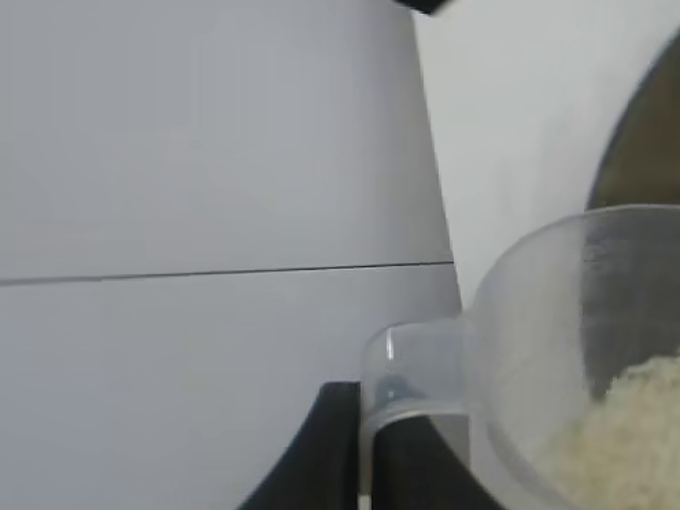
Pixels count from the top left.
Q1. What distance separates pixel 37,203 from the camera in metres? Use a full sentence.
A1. The z-distance from the camera to pixel 37,203 is 0.479 m.

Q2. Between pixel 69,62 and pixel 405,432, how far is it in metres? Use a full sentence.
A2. The direct distance between pixel 405,432 and pixel 69,62 works out to 0.485 m.

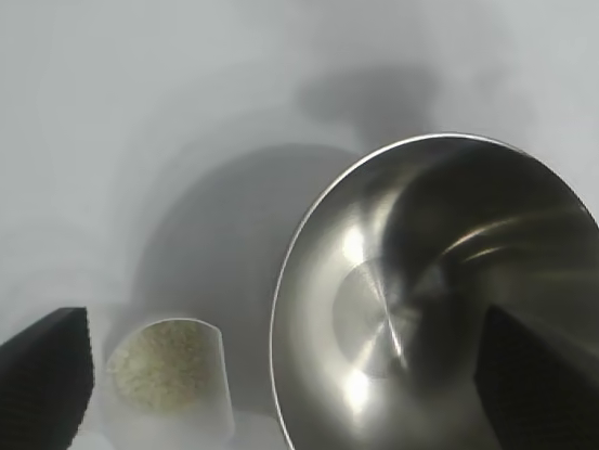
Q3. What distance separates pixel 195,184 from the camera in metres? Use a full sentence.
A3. The z-distance from the camera to pixel 195,184 is 0.360 m.

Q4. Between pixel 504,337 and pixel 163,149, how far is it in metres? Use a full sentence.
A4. The direct distance between pixel 163,149 and pixel 504,337 works out to 0.285 m.

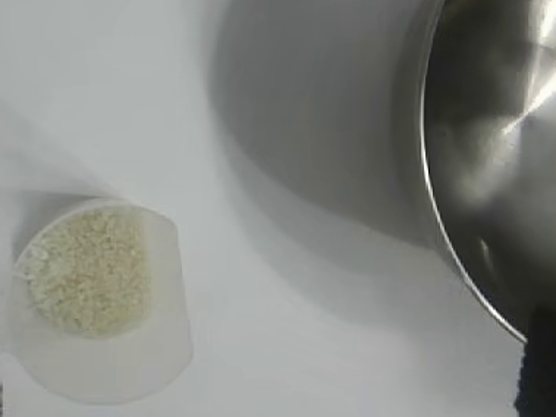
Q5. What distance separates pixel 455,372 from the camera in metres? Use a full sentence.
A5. The z-distance from the camera to pixel 455,372 is 0.388 m.

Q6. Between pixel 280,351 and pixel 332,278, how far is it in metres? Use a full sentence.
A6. The direct distance between pixel 332,278 and pixel 280,351 works out to 0.042 m.

